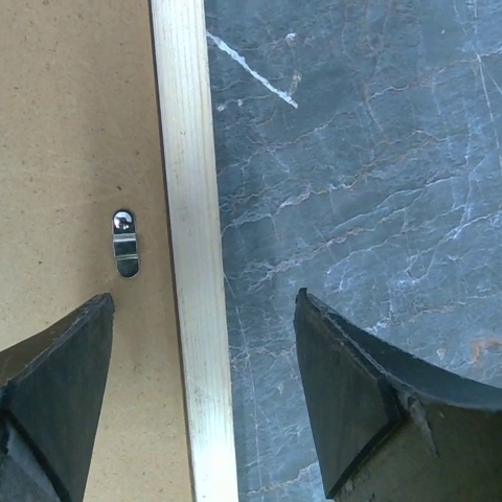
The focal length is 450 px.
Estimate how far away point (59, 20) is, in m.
0.143
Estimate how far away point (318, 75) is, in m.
0.162
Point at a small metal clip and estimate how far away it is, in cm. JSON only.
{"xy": [122, 222], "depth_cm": 15.5}
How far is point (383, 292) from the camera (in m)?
0.183
